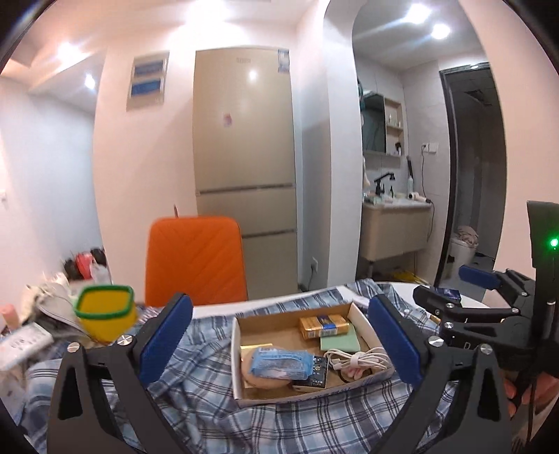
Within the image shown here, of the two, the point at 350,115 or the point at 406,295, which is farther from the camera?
the point at 350,115

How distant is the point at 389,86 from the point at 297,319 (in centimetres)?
237.1

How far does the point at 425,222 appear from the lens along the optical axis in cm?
157.7

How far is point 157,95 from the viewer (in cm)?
116.9

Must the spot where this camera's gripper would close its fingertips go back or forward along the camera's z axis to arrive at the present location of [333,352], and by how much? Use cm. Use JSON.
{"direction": "forward", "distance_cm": 16.8}

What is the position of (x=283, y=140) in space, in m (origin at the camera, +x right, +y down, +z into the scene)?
(0.027, -0.477, 1.042)

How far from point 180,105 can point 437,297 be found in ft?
5.620

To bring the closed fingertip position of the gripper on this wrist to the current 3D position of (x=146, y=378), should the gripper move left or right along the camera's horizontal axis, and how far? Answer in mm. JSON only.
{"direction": "left", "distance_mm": 51}

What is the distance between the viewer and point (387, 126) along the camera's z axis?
66.42 inches

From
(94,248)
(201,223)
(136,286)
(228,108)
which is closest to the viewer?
(201,223)

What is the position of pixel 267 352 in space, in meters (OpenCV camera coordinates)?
(-0.015, 0.163, 0.260)

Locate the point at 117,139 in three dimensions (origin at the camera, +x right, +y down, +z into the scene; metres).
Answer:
(-1.218, -0.711, 1.169)

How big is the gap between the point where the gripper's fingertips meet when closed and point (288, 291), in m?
1.191

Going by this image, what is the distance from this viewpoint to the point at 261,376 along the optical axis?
0.244m

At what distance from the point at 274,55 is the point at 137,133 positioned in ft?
3.602

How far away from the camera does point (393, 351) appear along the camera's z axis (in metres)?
0.076

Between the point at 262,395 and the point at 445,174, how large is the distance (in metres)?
2.127

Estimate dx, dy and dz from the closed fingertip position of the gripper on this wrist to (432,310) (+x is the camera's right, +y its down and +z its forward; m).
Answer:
(0.128, 0.030, 0.004)

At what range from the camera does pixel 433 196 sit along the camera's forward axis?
1654 mm

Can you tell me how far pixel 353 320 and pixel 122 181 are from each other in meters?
1.687

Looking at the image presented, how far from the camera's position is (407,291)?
19.85 inches

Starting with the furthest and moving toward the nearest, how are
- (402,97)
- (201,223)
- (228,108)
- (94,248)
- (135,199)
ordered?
(94,248), (402,97), (135,199), (228,108), (201,223)

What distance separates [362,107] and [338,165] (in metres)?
0.530

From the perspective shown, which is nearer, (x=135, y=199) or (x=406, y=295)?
(x=406, y=295)

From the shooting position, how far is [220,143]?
0.960 metres

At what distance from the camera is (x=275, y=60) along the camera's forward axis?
898 millimetres

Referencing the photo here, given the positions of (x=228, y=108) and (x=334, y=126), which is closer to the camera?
(x=228, y=108)
